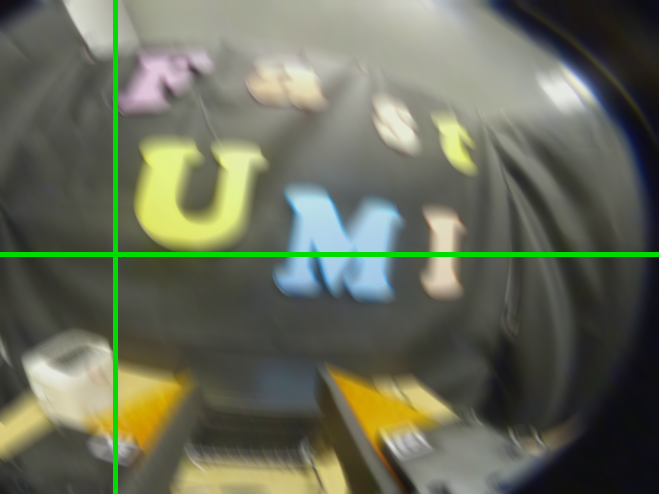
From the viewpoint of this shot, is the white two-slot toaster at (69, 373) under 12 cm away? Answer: Nope.
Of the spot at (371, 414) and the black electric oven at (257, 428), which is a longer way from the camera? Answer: black electric oven at (257, 428)
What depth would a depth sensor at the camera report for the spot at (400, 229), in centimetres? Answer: 81.3
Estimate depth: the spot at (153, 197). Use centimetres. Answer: 56.5
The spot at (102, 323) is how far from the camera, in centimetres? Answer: 50.1
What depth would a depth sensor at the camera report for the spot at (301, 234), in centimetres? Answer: 70.6
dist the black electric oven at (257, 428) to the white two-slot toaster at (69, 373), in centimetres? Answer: 40.7
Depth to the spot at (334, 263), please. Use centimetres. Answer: 73.4
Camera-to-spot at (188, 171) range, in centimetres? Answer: 61.8
